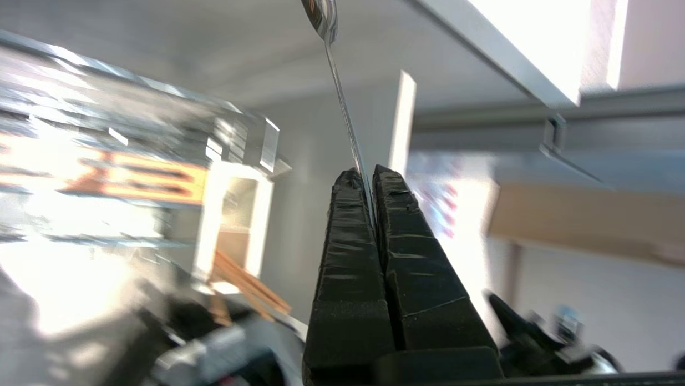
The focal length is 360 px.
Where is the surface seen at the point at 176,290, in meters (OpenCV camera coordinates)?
(-0.462, 0.271, 0.989)

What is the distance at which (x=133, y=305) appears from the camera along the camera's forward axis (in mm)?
916

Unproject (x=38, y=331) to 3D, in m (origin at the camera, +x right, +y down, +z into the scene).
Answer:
(-0.674, 0.306, 0.786)

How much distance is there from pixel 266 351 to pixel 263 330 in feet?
0.196

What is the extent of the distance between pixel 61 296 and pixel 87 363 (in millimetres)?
183

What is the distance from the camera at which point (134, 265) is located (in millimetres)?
910

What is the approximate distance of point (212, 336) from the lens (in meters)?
0.808

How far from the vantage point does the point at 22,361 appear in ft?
2.531

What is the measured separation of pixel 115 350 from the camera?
0.890 meters

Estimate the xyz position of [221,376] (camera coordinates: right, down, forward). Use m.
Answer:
(-0.286, 0.429, 0.832)

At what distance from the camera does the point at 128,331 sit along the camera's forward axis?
91.1cm

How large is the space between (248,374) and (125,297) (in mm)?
367

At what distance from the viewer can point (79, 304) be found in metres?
0.834

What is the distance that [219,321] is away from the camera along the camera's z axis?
842 mm

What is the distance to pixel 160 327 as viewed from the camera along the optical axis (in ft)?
2.839
